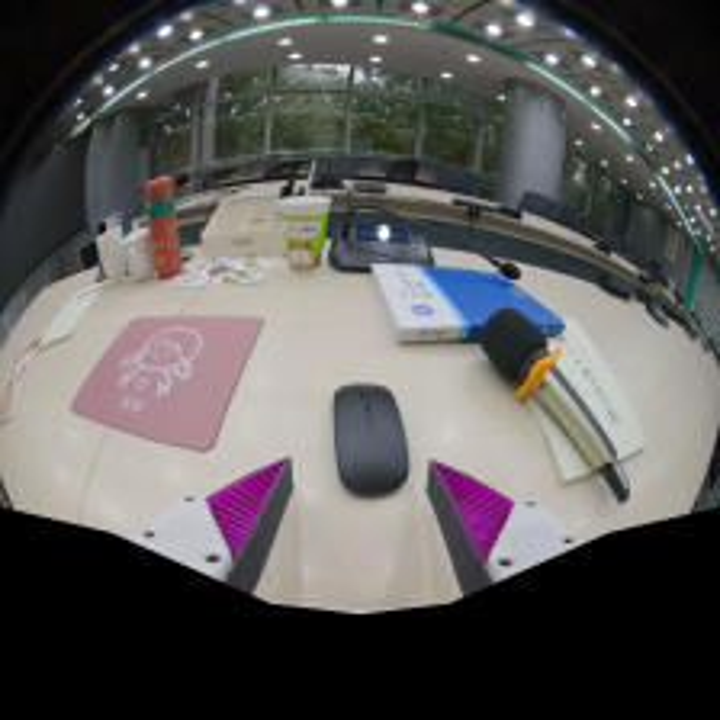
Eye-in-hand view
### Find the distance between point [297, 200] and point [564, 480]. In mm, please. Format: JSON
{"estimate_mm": 525}

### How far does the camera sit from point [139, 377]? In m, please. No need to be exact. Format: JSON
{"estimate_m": 0.26}

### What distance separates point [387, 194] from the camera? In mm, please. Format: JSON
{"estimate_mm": 1405}

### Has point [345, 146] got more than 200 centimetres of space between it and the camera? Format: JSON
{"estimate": true}

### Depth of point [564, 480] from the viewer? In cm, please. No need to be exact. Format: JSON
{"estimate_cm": 20}

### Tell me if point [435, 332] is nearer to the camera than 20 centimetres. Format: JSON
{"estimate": false}

